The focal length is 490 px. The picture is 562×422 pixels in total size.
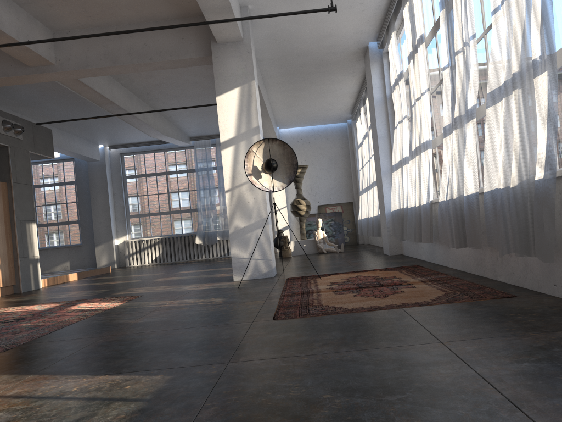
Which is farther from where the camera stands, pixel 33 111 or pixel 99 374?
pixel 33 111

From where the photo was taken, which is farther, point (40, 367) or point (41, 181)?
point (41, 181)

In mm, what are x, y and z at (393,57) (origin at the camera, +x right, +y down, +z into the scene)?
(1515, -2694, 8010)

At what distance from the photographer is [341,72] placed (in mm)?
10588

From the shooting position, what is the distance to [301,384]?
203 cm

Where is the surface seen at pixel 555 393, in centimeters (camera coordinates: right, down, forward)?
(87, 59, 167)

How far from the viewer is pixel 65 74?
742cm

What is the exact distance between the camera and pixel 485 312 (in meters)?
3.11

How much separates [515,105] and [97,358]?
320cm

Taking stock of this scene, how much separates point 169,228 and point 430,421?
49.9 feet

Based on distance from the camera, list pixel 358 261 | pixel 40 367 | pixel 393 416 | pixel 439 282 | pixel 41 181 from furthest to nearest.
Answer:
pixel 41 181 > pixel 358 261 > pixel 439 282 > pixel 40 367 > pixel 393 416

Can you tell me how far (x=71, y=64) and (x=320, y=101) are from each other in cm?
691

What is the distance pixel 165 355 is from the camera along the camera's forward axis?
110 inches

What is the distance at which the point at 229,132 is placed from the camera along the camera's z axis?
707cm

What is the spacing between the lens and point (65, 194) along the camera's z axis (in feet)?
52.7

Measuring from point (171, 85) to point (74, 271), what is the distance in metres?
5.27

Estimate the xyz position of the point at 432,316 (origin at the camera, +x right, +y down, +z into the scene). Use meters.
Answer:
(0.85, 0.62, 3.17)

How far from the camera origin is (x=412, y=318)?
10.3 ft

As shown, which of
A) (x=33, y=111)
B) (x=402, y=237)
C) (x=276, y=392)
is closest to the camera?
(x=276, y=392)

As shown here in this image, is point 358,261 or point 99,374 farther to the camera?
point 358,261

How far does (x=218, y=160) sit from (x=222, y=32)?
9.15 meters

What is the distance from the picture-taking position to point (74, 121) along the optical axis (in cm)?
1246

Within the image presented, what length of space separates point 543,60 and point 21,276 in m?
9.13
